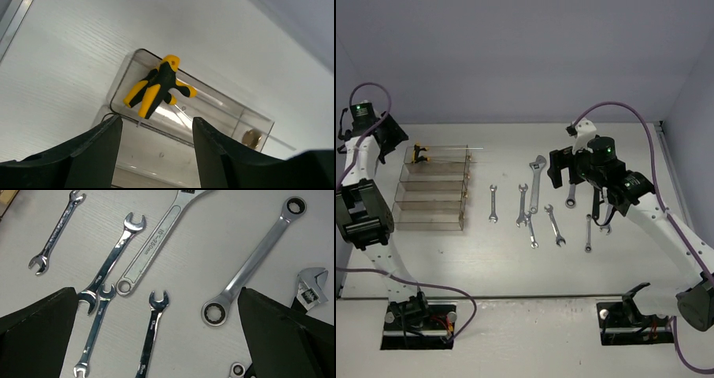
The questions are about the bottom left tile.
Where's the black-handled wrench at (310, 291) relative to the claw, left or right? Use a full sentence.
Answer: To reach the black-handled wrench at (310, 291), the hand has to go right.
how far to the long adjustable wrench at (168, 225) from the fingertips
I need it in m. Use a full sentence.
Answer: Measured at the fingertips, my distance to the long adjustable wrench at (168, 225) is 0.269 m.
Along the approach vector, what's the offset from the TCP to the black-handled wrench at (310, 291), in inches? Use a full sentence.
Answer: Counting only the direction the gripper points, the black-handled wrench at (310, 291) is ahead of the jaw tips by 4.9 in.
